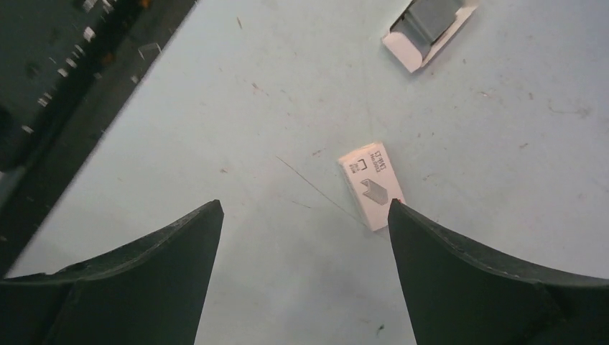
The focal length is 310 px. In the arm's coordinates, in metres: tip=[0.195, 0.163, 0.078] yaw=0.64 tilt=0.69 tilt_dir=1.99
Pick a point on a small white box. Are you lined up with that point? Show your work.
Small white box: at (370, 177)
Going straight down, the gripper lands at: (286, 176)
Gap right in the picture ≈ 0.053 m
Gap up in the picture ≈ 0.001 m
Picture right, in the arm's axes = (cos(yaw), sin(yaw)) = (cos(0.64), sin(0.64)) = (0.802, 0.597)
Picture up, in the arm's axes = (-sin(yaw), cos(yaw)) = (-0.597, 0.802)
Move = gap right × picture right + gap up × picture up = 0.053 × (0.802, 0.597) + 0.001 × (-0.597, 0.802) = (0.042, 0.032) m
New position = tip + move = (0.195, 0.163) + (0.042, 0.032) = (0.237, 0.195) m
Length of the move = √(0.042² + 0.032²) = 0.053 m
Lined up (within 0.02 m)? 0.053 ≥ 0.02, so no
